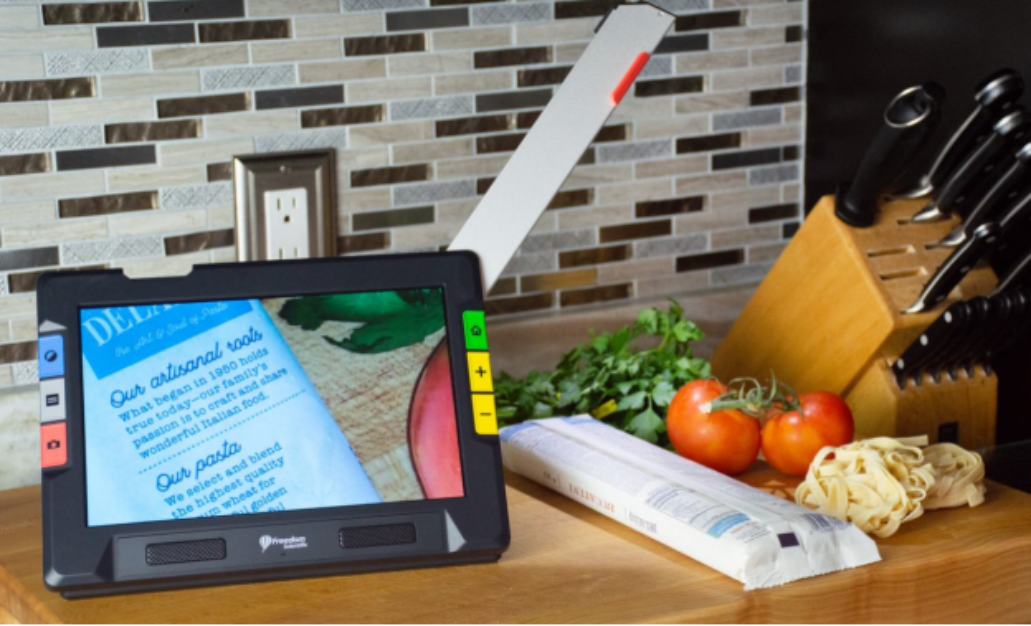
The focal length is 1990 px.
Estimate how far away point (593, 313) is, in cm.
148.5
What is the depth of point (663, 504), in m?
1.116
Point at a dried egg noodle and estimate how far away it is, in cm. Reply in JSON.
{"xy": [891, 483], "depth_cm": 114.2}
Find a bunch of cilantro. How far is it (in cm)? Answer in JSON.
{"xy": [613, 377], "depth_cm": 134.0}
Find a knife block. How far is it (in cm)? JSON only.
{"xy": [858, 322], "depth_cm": 134.3}
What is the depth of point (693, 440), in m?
1.243
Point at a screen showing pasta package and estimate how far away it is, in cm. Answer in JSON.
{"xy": [266, 422], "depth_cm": 109.7}
